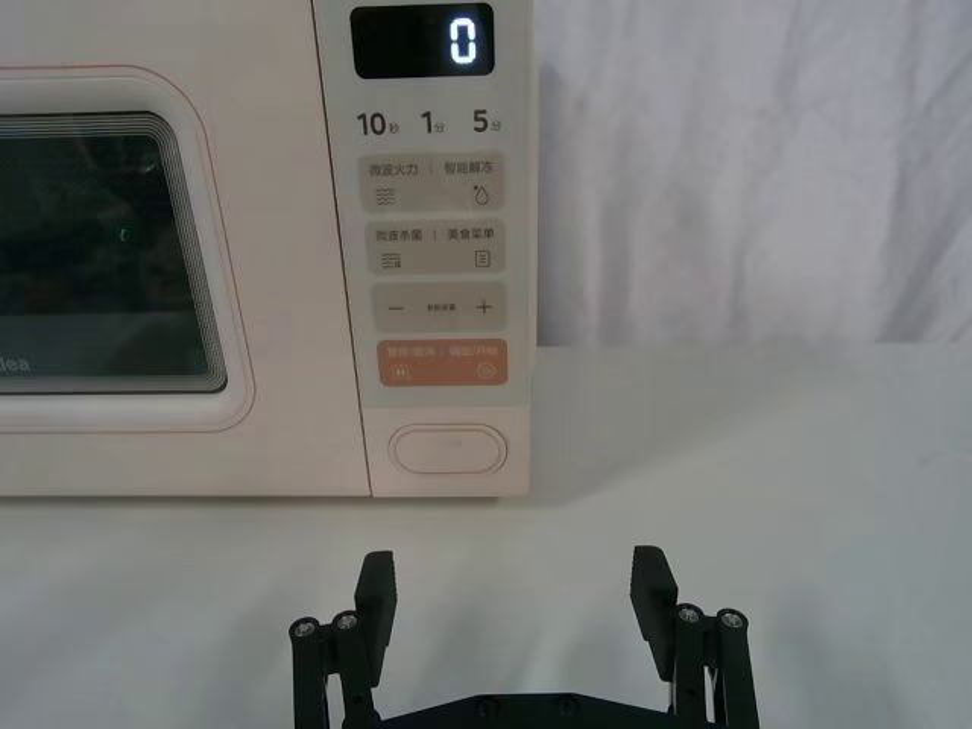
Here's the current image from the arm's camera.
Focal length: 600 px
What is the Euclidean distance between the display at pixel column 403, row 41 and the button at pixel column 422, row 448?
17.7 cm.
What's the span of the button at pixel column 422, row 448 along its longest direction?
5.7 cm.
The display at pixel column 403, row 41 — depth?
22.1 cm.
